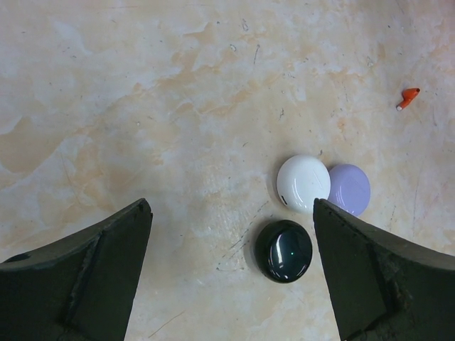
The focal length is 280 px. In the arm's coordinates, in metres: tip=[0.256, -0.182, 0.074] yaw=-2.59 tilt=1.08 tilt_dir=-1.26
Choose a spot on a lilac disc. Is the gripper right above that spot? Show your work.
Lilac disc: pixel (350, 188)
Where the gripper would land: (199, 208)
Offset right in the picture ≈ 0.132 m
Offset up in the picture ≈ 0.018 m
Picture right, in the arm's axes = (cos(yaw), sin(yaw)) = (cos(-2.59), sin(-2.59)) = (-0.852, -0.524)
Picture up, in the arm's axes = (-sin(yaw), cos(yaw)) = (0.524, -0.852)
Move = offset right × picture right + offset up × picture up = 0.132 × (-0.852, -0.524) + 0.018 × (0.524, -0.852) = (-0.103, -0.085) m
Goal = tip + move = (0.256, -0.182) + (-0.103, -0.085) = (0.153, -0.267) m
Length of the move = √((-0.103)² + (-0.085)²) = 0.134 m
Lined up (within 0.02 m)? 0.134 ≥ 0.02, so no
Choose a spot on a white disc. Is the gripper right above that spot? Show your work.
White disc: pixel (303, 184)
Where the gripper would land: (199, 208)
Offset right in the picture ≈ 0.080 m
Offset up in the picture ≈ 0.020 m
Picture right, in the arm's axes = (cos(yaw), sin(yaw)) = (cos(-2.59), sin(-2.59)) = (-0.852, -0.524)
Picture up, in the arm's axes = (-sin(yaw), cos(yaw)) = (0.524, -0.852)
Move = offset right × picture right + offset up × picture up = 0.080 × (-0.852, -0.524) + 0.020 × (0.524, -0.852) = (-0.058, -0.059) m
Goal = tip + move = (0.256, -0.182) + (-0.058, -0.059) = (0.198, -0.241) m
Length of the move = √((-0.058)² + (-0.059)²) = 0.083 m
Lined up (within 0.02 m)? 0.083 ≥ 0.02, so no
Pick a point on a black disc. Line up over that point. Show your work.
Black disc: pixel (283, 249)
Where the gripper would land: (199, 208)
Offset right in the picture ≈ 0.061 m
Offset up in the picture ≈ -0.031 m
Picture right, in the arm's axes = (cos(yaw), sin(yaw)) = (cos(-2.59), sin(-2.59)) = (-0.852, -0.524)
Picture up, in the arm's axes = (-sin(yaw), cos(yaw)) = (0.524, -0.852)
Move = offset right × picture right + offset up × picture up = 0.061 × (-0.852, -0.524) + (-0.031) × (0.524, -0.852) = (-0.068, -0.006) m
Goal = tip + move = (0.256, -0.182) + (-0.068, -0.006) = (0.188, -0.188) m
Length of the move = √((-0.068)² + (-0.006)²) = 0.068 m
Already lined up (within 0.02 m)? 0.068 ≥ 0.02, so no
